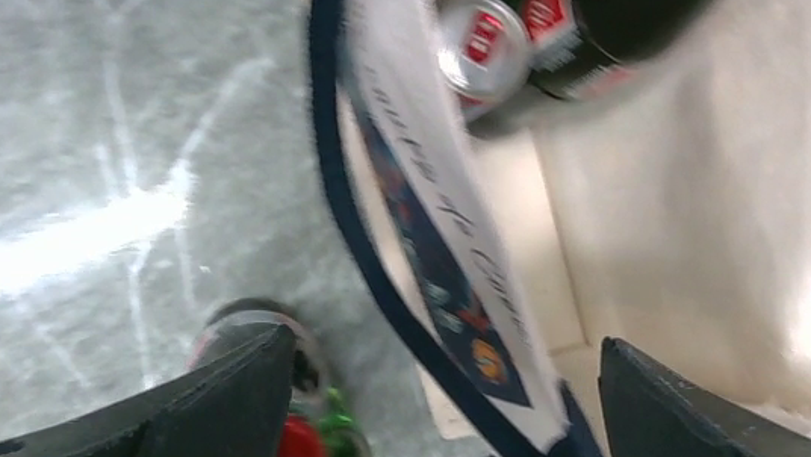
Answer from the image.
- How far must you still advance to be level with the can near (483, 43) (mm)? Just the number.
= 187
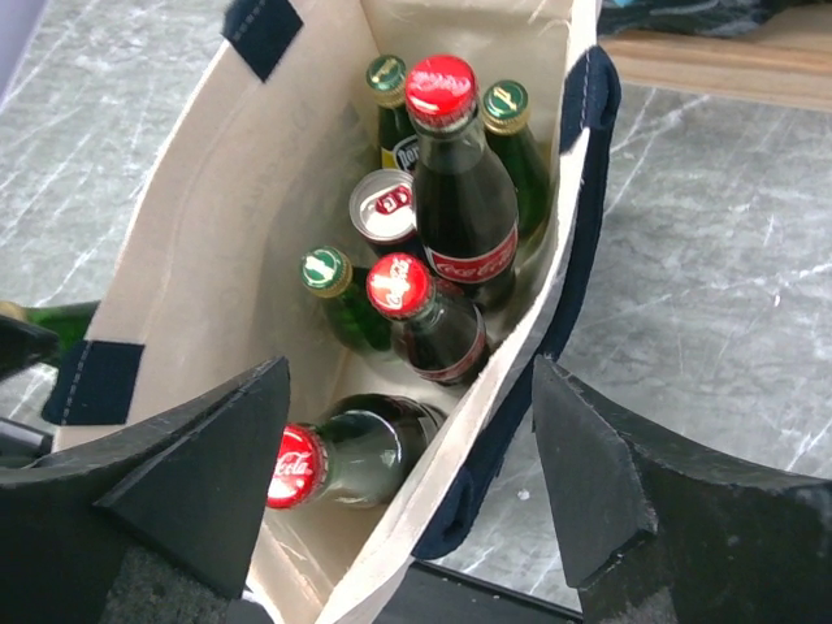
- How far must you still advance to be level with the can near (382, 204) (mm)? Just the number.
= 194
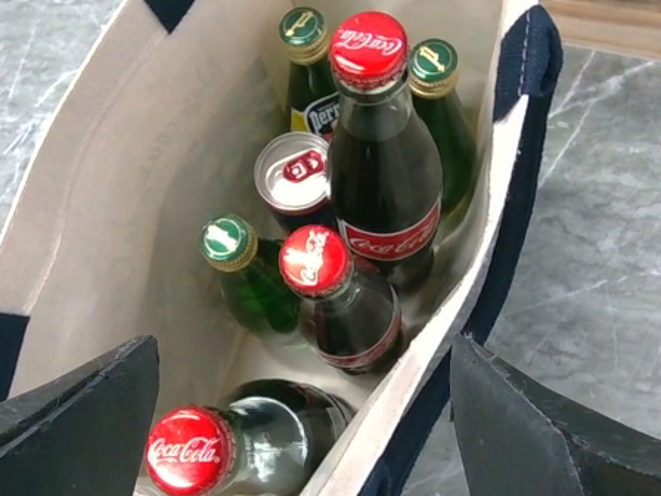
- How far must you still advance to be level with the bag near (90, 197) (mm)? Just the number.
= 127
